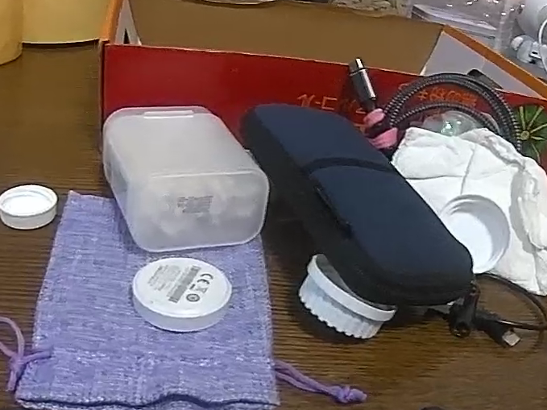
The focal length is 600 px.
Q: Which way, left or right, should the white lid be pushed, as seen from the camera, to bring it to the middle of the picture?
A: Right
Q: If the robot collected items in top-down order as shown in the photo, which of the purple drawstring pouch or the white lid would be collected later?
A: The purple drawstring pouch
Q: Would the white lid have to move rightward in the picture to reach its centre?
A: Yes
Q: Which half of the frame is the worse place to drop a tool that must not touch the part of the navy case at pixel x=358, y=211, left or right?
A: Right
